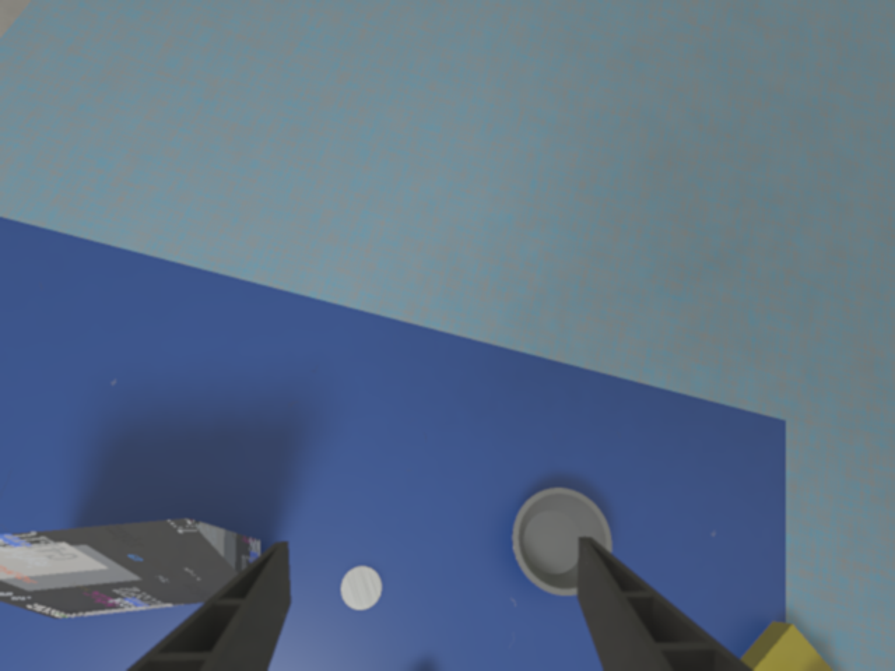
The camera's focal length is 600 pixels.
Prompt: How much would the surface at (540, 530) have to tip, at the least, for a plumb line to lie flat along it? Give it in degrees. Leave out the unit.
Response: 90

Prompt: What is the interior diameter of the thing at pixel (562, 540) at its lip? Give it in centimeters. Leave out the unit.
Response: 5.2

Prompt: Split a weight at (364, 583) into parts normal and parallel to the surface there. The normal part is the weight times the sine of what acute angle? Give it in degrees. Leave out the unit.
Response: 90

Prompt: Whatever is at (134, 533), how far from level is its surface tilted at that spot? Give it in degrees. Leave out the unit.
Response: 79

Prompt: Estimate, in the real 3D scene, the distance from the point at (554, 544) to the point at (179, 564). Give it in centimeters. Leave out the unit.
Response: 20.9

